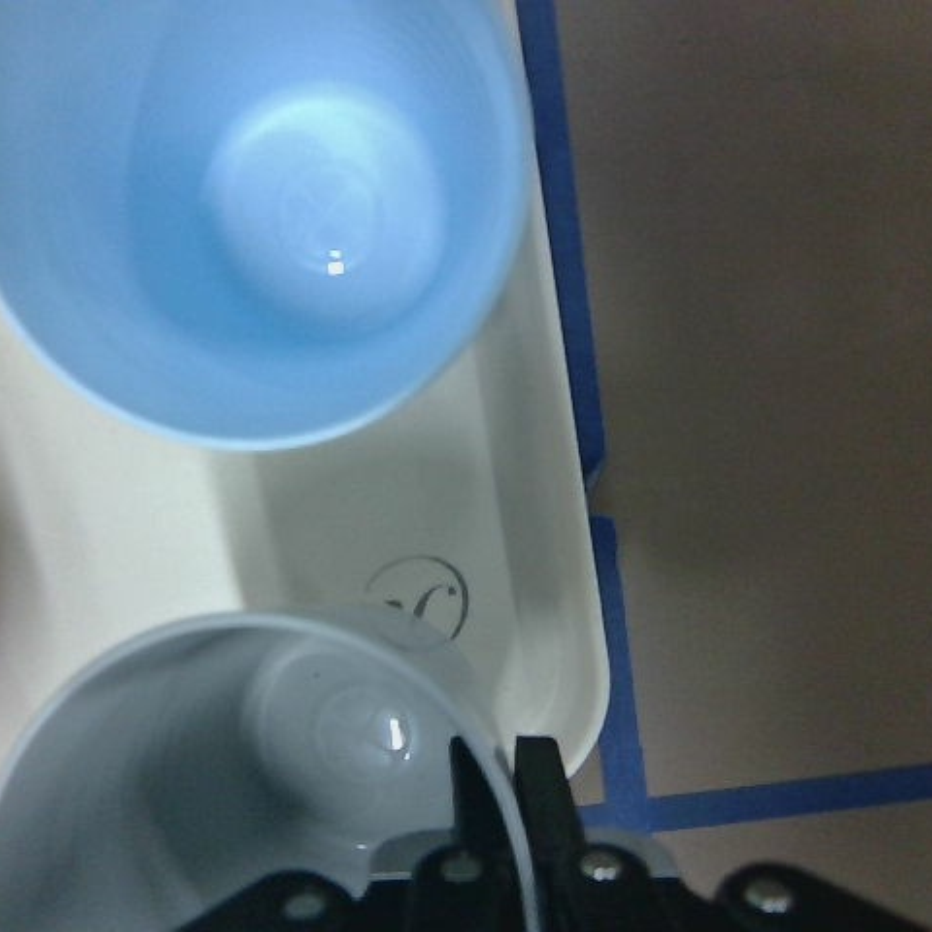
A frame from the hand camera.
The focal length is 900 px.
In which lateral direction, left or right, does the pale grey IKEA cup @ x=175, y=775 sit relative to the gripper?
Aligning the TCP with the pale grey IKEA cup @ x=175, y=775 requires a shift to the left.

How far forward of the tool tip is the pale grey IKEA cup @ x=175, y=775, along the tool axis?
In the gripper's forward direction, the gap from the tips to the pale grey IKEA cup @ x=175, y=775 measures 0.018 m.

